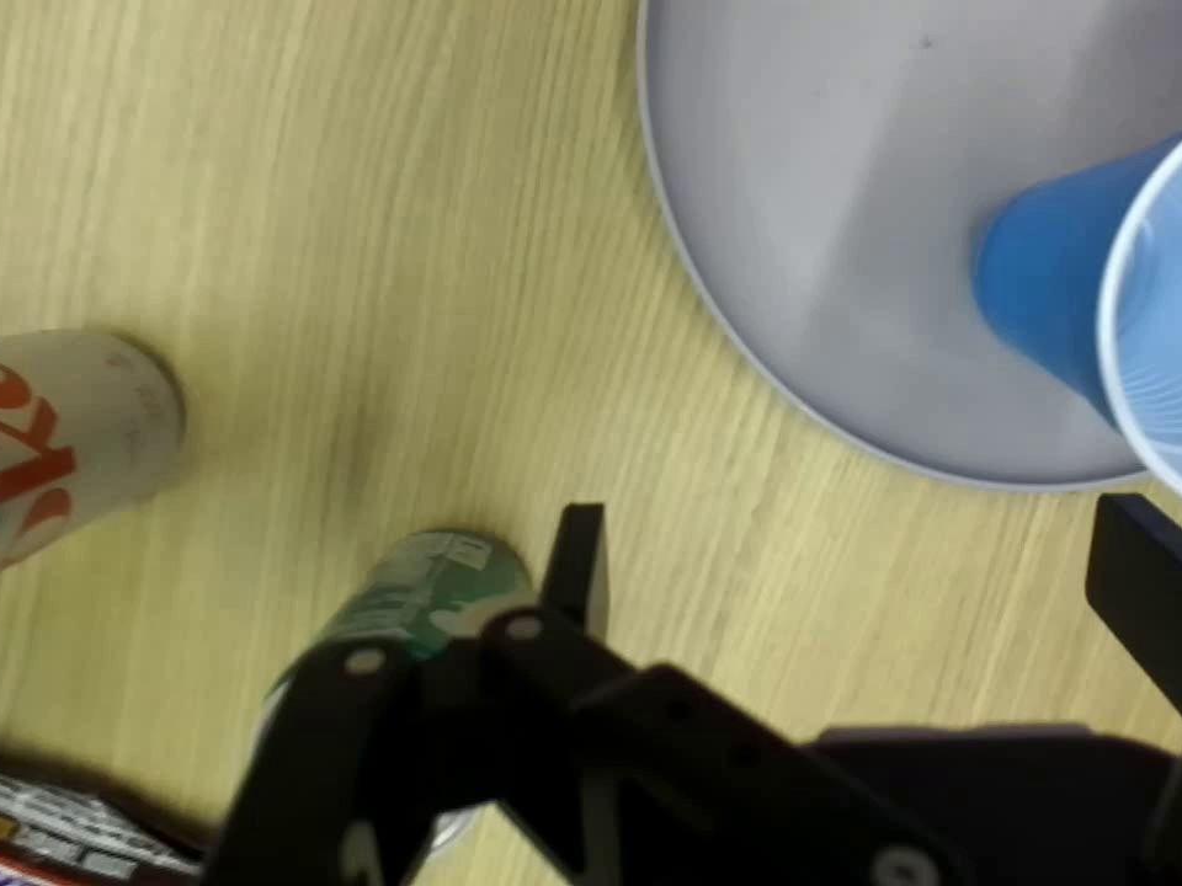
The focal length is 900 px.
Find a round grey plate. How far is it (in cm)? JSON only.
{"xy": [855, 118], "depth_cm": 28.6}
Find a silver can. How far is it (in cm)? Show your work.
Position in the image: (35, 420)
Opposite edges: (2, 338), (39, 547)
Size in the image = √((39 − 2)² + (547 − 338)²) = 212 px
Physical size ≈ 5.4 cm
Distance = focal length × physical size / size in the image = 900 × 5.4 / 212 = 22.9 cm
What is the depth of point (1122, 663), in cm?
32.9
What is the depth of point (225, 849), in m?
0.081
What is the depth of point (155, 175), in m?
0.279
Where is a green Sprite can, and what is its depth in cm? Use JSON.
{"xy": [451, 580], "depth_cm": 26.3}
